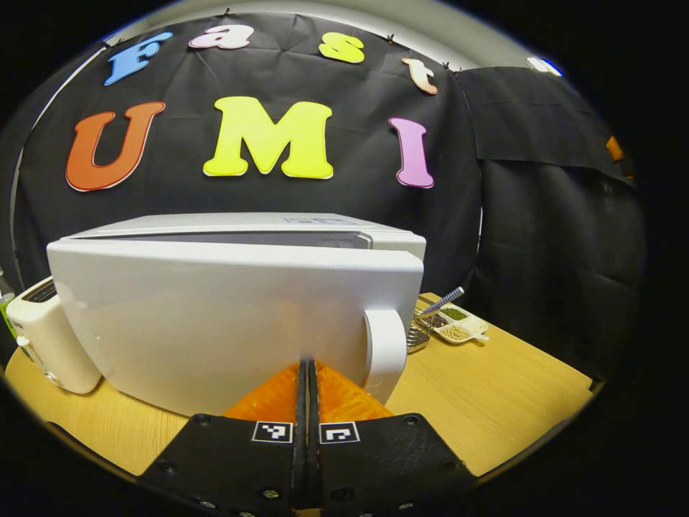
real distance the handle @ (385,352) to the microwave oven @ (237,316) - 88 mm
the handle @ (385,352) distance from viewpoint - 120 mm
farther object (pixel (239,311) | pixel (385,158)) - pixel (385,158)
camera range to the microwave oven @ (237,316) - 118 mm
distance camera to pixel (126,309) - 98 mm
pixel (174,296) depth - 105 mm
